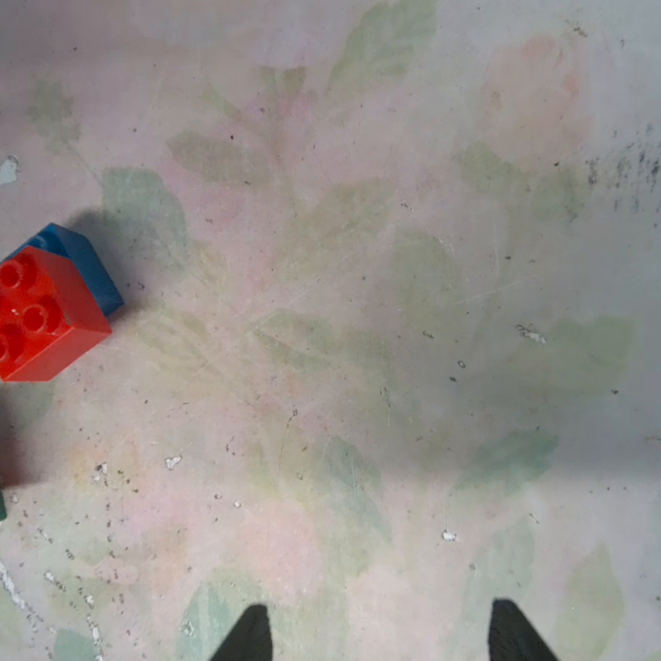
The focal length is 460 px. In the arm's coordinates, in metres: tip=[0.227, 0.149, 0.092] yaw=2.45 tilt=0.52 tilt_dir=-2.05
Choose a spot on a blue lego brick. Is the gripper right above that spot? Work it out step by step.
Blue lego brick: pixel (59, 240)
Going straight down, the gripper lands at: (395, 507)
Offset right in the image: about -0.127 m
Offset up in the image: about 0.096 m
Image right, in the arm's axes = (cos(yaw), sin(yaw)) = (cos(2.45), sin(2.45)) = (-0.770, 0.638)
Image up, in the arm's axes = (-sin(yaw), cos(yaw)) = (-0.638, -0.770)
Move = offset right * image right + offset up * image up = -0.127 * (-0.770, 0.638) + 0.096 * (-0.638, -0.770) = (0.037, -0.155) m
Target = tip + move = (0.227, 0.149) + (0.037, -0.155) = (0.264, -0.006) m
Distance to move = sqrt(0.037^2 + (-0.155)^2) = 0.159 m
Lined up (within 0.02 m)? 0.159 >= 0.02, so no
